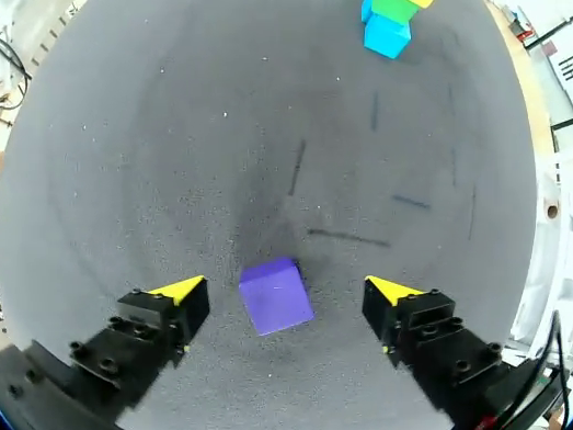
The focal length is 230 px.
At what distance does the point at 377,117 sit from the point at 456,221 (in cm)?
10.4

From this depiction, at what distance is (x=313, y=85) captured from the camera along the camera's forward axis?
0.14 metres

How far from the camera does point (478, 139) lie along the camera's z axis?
15.5 centimetres

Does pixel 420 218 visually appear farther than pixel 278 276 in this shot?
Yes

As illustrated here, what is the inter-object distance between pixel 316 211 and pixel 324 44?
129 mm

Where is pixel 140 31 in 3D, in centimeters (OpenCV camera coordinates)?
(-13.4, -16.0, 12.6)

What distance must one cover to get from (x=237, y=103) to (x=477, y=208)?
0.21 m

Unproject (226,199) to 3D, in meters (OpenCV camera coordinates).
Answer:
(-0.036, -0.009, 0.134)

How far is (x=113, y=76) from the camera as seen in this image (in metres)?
0.12

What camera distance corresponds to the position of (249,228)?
135 mm

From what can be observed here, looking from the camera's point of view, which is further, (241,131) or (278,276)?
(241,131)

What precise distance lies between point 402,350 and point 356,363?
103 mm

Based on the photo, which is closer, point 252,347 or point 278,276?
point 278,276

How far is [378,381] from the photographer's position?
144mm

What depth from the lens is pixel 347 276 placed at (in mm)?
141

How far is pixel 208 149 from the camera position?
133 mm

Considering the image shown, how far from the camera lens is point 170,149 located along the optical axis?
0.429 ft
